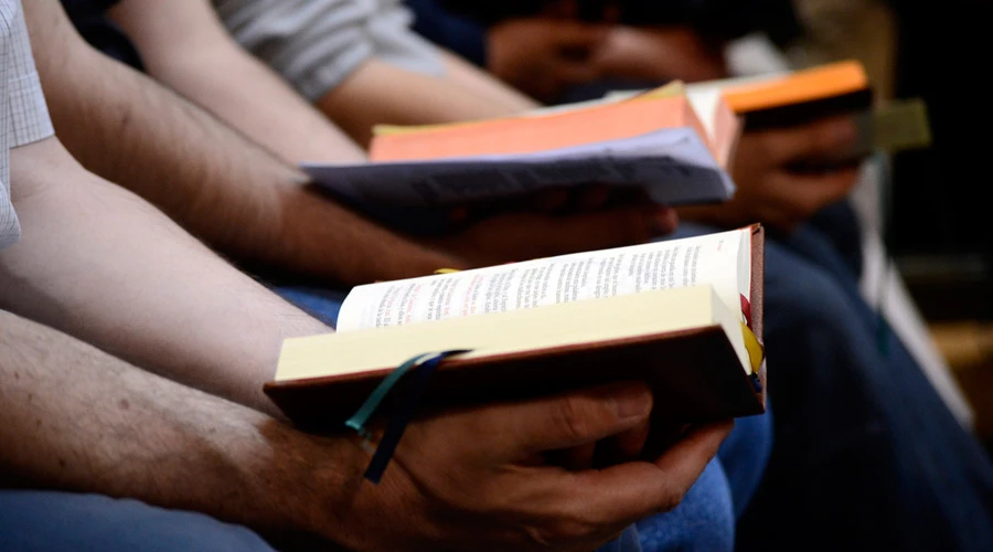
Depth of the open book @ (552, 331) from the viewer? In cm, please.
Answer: 62.3 cm
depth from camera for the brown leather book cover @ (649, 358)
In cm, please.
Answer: 62.5 cm
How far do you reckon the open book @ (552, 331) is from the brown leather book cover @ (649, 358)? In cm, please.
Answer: 4.1 cm
